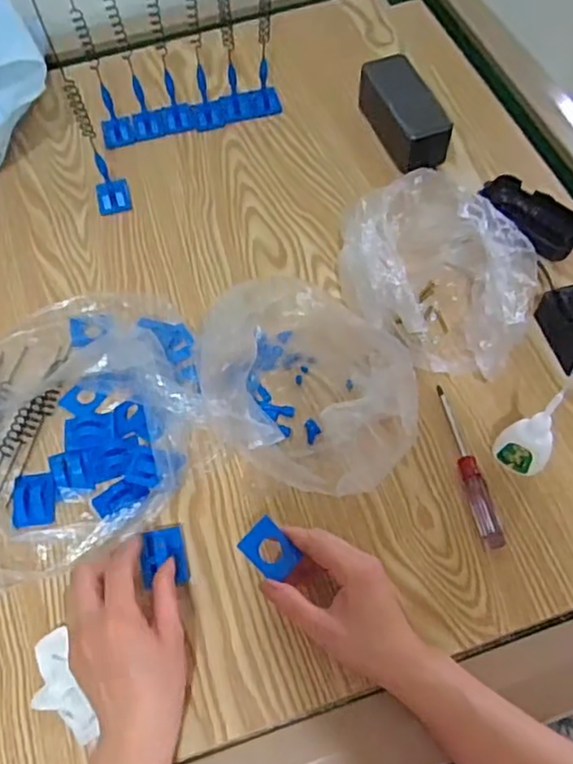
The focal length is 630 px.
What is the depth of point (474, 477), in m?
0.52
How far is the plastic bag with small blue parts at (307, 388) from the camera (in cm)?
53.1
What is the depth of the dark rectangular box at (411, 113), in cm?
68.7
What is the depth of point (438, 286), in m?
0.53
